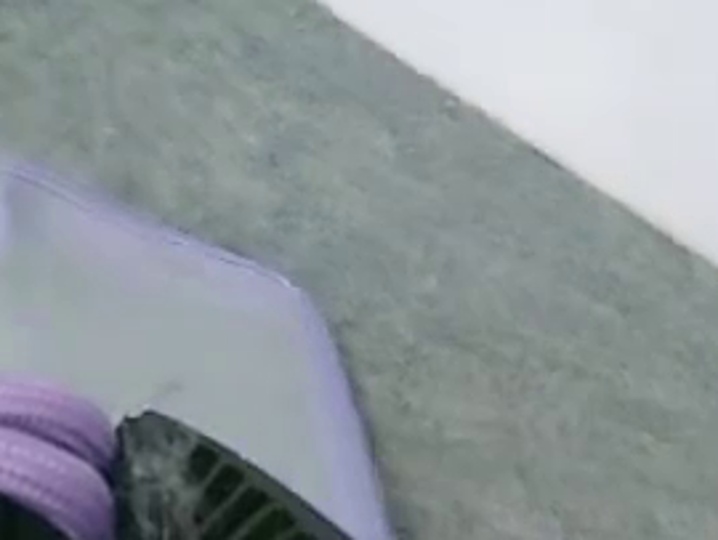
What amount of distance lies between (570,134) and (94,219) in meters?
0.206

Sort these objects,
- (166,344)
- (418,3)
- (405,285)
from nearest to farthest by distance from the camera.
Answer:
(166,344) < (405,285) < (418,3)

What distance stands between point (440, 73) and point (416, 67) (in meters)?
0.012

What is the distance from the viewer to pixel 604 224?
510 mm

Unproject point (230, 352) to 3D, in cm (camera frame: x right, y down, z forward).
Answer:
(-4.4, 2.9, 41.3)

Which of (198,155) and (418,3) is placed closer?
(198,155)

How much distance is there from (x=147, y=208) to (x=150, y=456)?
33.5cm

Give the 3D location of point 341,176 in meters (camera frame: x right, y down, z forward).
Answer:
(-0.007, -0.038, 0.486)

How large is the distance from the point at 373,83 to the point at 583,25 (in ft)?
0.301

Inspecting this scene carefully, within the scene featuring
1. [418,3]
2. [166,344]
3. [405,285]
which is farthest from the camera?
[418,3]

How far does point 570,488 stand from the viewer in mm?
424

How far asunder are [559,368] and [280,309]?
10.4 cm

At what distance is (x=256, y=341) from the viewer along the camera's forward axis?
421mm

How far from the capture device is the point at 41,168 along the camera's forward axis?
445 millimetres

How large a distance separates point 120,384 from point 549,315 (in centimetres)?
17.1

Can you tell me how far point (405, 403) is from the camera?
42.6 cm

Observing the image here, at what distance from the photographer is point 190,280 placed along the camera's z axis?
43.1 cm

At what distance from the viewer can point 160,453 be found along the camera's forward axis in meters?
0.121

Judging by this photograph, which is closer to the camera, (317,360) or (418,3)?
(317,360)

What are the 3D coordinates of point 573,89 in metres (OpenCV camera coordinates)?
(0.087, -0.074, 0.505)

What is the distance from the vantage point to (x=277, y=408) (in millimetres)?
403

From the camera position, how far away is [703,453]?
0.449 metres

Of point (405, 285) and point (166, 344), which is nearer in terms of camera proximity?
point (166, 344)
